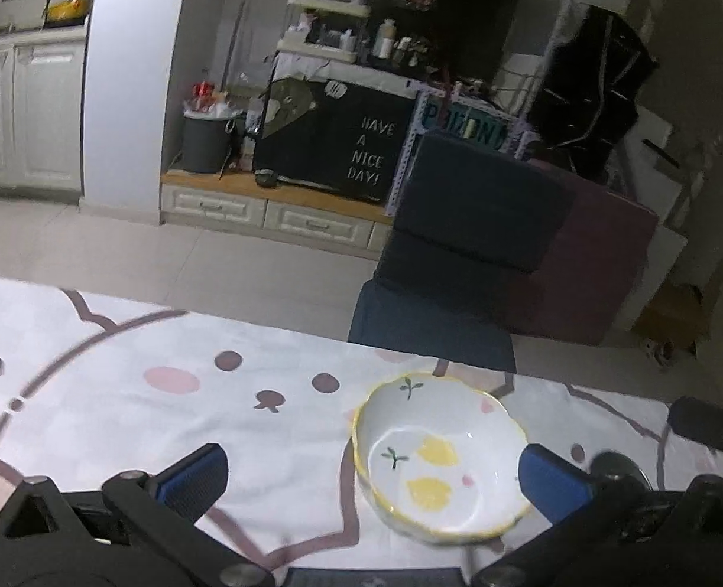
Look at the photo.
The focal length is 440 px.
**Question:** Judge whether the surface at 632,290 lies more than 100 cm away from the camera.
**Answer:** yes

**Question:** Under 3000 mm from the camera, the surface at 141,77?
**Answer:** yes

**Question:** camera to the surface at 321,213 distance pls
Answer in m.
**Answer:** approx. 1.934 m

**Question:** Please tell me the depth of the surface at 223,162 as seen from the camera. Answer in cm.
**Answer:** approx. 188.9 cm

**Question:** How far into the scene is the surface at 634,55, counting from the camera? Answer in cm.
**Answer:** approx. 137.6 cm

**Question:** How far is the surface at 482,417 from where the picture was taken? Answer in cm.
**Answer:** approx. 36.4 cm

